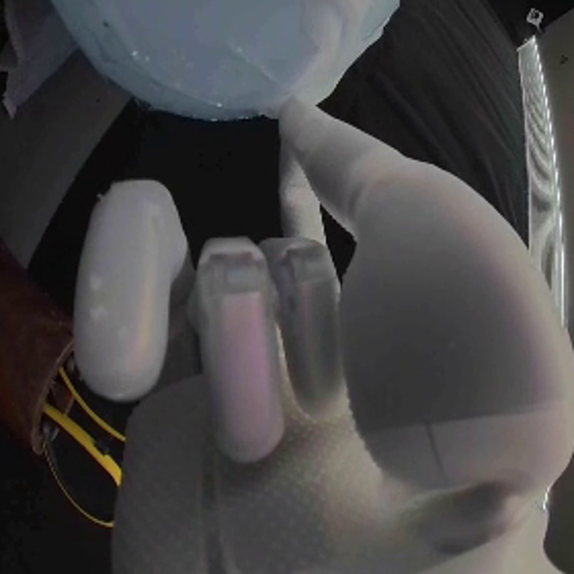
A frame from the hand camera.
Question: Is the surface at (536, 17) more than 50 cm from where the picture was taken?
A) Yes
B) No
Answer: A

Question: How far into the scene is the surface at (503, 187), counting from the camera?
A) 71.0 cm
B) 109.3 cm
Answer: B

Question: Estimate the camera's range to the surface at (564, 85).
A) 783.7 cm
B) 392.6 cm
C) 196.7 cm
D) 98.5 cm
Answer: D

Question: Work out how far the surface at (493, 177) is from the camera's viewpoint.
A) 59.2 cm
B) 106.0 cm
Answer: B

